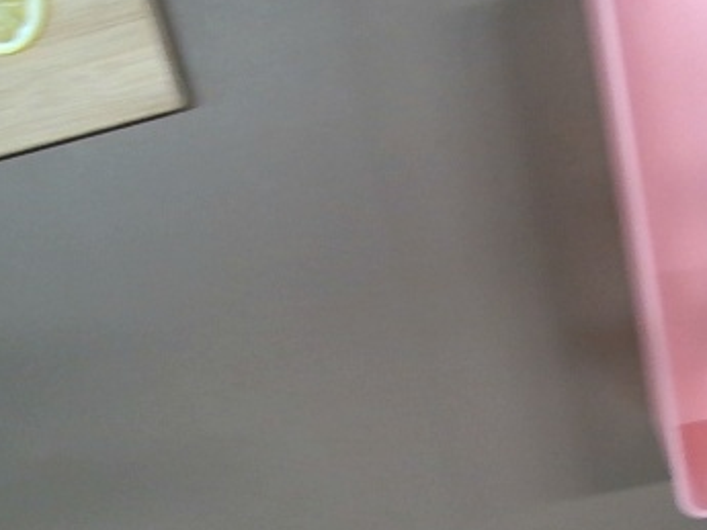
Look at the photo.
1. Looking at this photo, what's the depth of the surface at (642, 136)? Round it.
Approximately 48 centimeters.
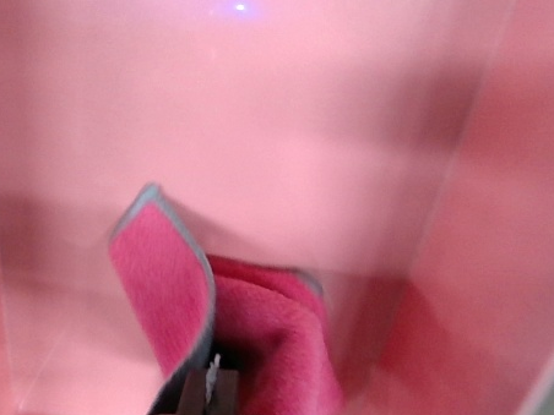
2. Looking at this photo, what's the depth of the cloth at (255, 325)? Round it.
Approximately 22 centimeters.
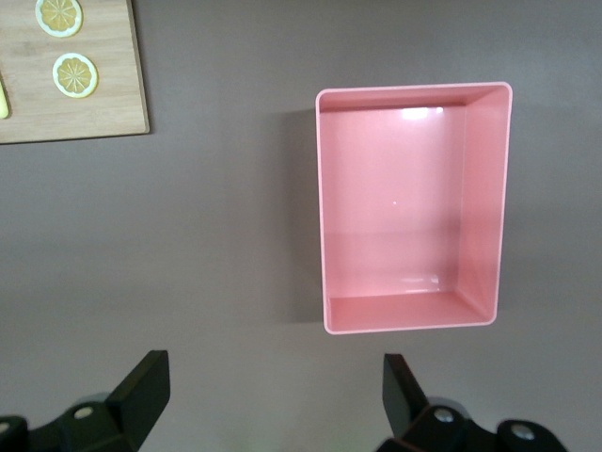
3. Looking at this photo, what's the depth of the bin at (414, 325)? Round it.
Approximately 50 centimeters.
